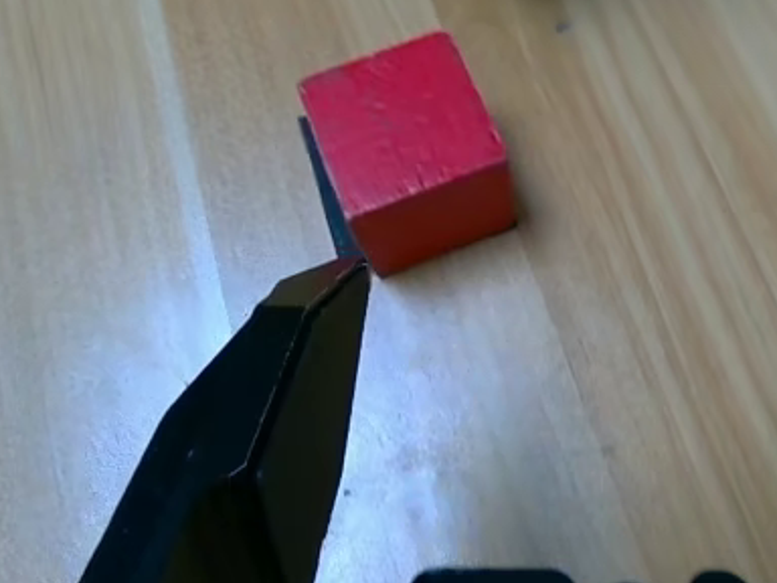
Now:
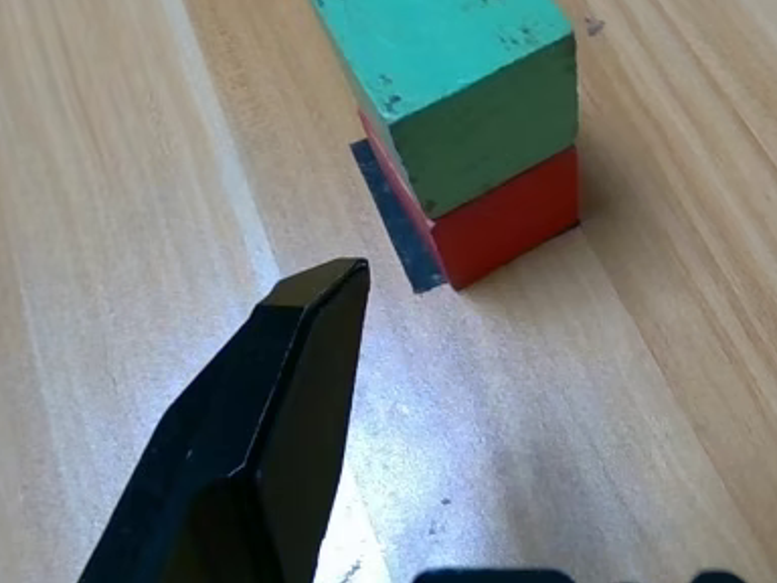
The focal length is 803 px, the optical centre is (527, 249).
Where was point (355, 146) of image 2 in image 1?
[302, 120]
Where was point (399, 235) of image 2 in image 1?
[334, 216]
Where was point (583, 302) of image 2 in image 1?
[510, 308]
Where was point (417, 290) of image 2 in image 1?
hidden
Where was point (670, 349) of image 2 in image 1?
[589, 365]
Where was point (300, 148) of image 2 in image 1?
[248, 116]
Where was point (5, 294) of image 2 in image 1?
out of view
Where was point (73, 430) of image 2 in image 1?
out of view
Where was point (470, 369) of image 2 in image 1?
[388, 363]
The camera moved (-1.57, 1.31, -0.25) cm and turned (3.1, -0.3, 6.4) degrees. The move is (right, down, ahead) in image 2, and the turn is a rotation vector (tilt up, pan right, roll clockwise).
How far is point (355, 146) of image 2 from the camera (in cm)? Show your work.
Same point in image 1: (302, 120)
Lens distortion: small
Corrected for the turn = (302, 120) rotated by (-3.1, 0.3, -6.4) degrees = (297, 190)
Disparity in x = 297 − 355 = -58 px
Pixels from centre = 297 − 527 = -230 px
Depth = (focal length × move right − pixels from centre × move ahead) ÷ disparity = (803 × (-1.57) − (-230) × (-0.25)) ÷ (-58) = (-1260.71 − 57.5) ÷ (-58) = -1318.21 ÷ (-58) = 22.7 cm
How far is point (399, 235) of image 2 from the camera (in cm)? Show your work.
Same point in image 1: (334, 216)
Lens distortion: small
Corrected for the turn = (334, 216) rotated by (-3.1, 0.3, -6.4) degrees = (338, 281)
Disparity in x = 338 − 399 = -61 px
Pixels from centre = 338 − 527 = -189 px
Depth = (focal length × move right − pixels from centre × move ahead) ÷ disparity = (803 × (-1.57) − (-189) × (-0.25)) ÷ (-61) = (-1260.71 − 47.25) ÷ (-61) = -1307.96 ÷ (-61) = 21.4 cm
